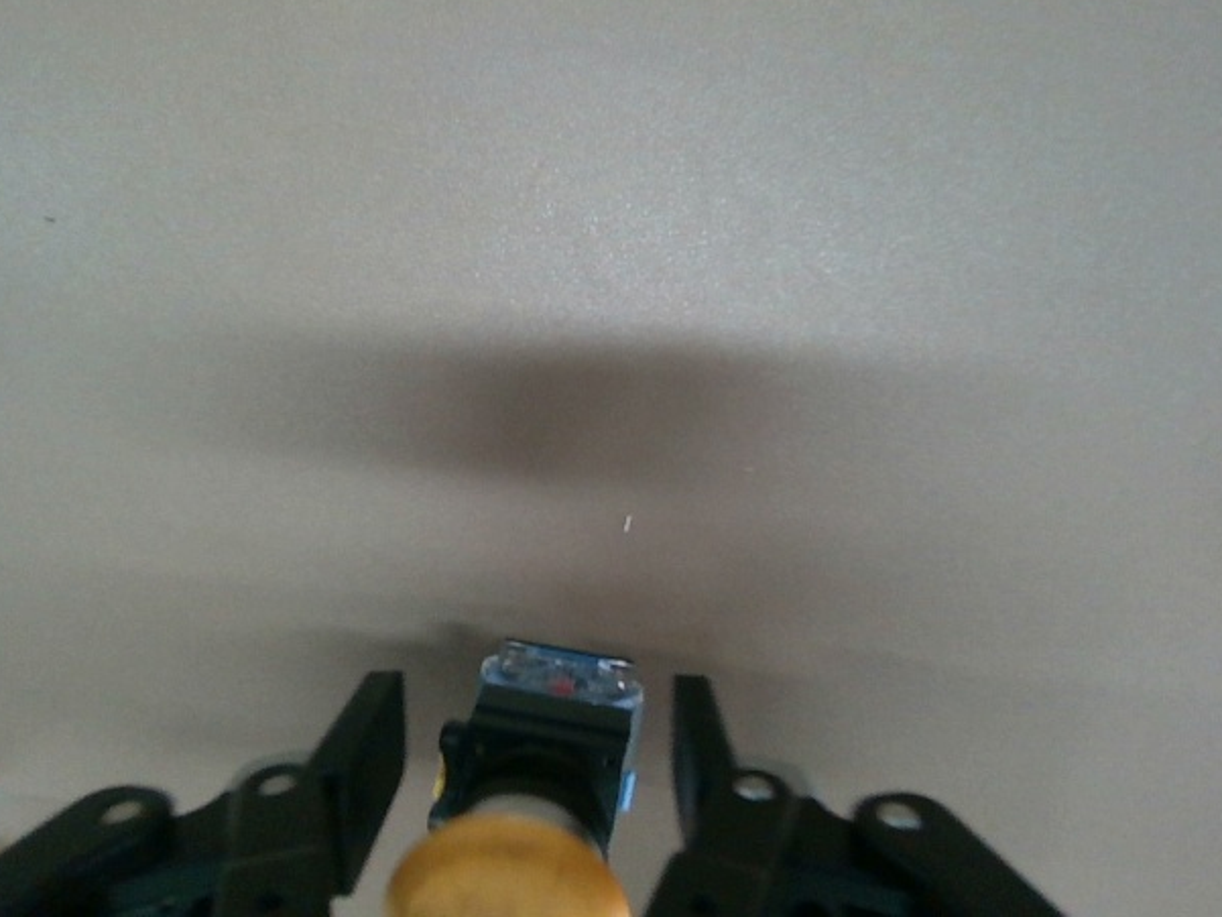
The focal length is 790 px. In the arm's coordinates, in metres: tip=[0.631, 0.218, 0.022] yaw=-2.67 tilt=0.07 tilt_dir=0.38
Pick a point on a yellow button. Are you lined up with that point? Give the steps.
Yellow button: at (552, 745)
Spot straight below the gripper: (543, 718)
Offset right in the image ~ 0.004 m
Offset up in the image ~ 0.001 m
Image right, in the arm's axes = (cos(yaw), sin(yaw)) = (cos(-2.67), sin(-2.67)) = (-0.891, -0.454)
Image up, in the arm's axes = (-sin(yaw), cos(yaw)) = (0.454, -0.891)
Move = offset right * image right + offset up * image up = 0.004 * (-0.891, -0.454) + 0.001 * (0.454, -0.891) = (-0.003, -0.003) m
New position = tip + move = (0.631, 0.218) + (-0.003, -0.003) = (0.628, 0.215) m
Length of the move = sqrt((-0.003)**2 + (-0.003)**2) = 0.004 m
Lined up (within 0.02 m)? 0.004 < 0.02, so yes
